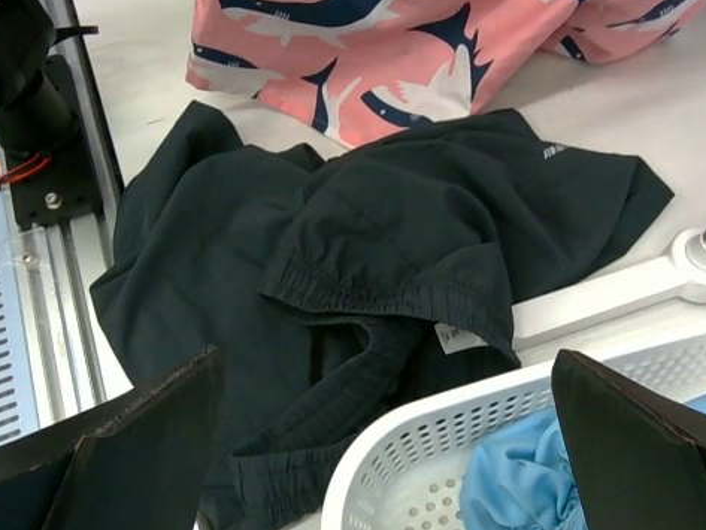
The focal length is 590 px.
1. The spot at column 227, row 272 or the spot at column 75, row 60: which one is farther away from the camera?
the spot at column 75, row 60
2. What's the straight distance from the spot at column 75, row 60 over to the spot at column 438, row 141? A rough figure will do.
about 0.40 metres
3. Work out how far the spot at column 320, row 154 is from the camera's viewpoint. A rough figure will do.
about 0.54 metres
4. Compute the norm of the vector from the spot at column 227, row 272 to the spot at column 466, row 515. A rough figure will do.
about 0.25 metres
